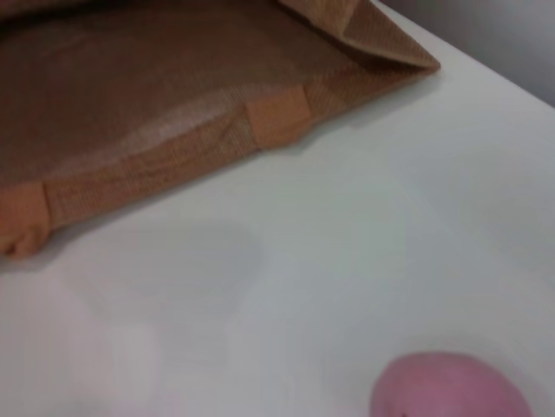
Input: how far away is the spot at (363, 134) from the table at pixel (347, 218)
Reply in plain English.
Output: Between the table at pixel (347, 218) and the spot at (363, 134), the distance is 2.4 inches.
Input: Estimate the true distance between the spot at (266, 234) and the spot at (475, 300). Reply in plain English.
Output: The straight-line distance between the spot at (266, 234) and the spot at (475, 300) is 4.4 inches.
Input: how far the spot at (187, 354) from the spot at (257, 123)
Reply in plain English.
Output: The vector from the spot at (187, 354) to the spot at (257, 123) has a length of 5.4 inches.
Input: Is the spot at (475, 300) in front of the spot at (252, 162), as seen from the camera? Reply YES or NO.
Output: YES
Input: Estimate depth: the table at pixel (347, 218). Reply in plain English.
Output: The depth of the table at pixel (347, 218) is 11.4 inches.
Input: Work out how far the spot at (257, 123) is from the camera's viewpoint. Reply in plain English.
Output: The spot at (257, 123) is at a depth of 12.3 inches.
